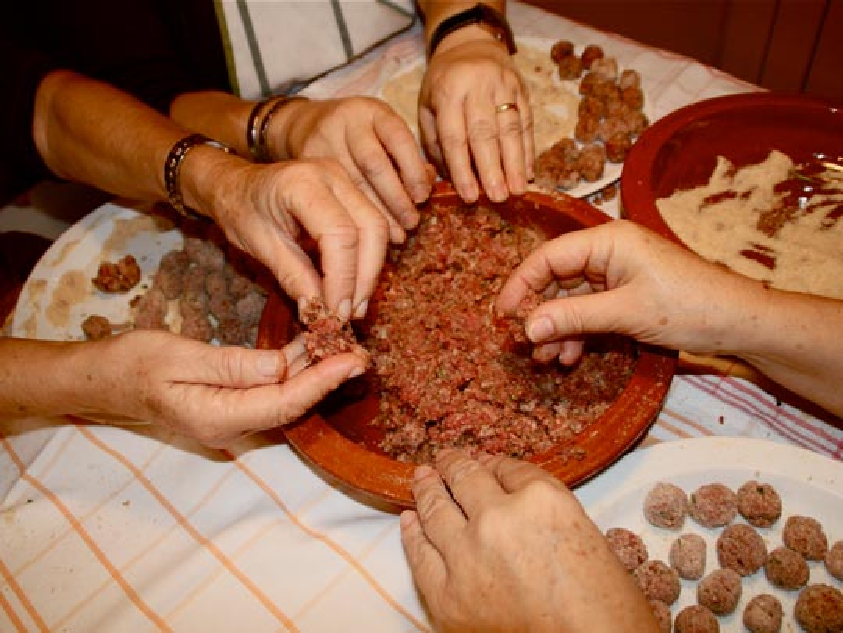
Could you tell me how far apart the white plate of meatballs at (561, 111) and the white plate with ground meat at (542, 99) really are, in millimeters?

24 millimeters

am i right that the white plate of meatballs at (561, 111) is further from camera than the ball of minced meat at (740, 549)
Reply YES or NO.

YES

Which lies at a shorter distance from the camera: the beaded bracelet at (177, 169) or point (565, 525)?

point (565, 525)

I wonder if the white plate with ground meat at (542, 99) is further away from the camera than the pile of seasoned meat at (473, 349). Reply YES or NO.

YES

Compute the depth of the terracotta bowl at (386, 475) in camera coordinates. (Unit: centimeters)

57 centimeters

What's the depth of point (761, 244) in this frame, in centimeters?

71 centimeters

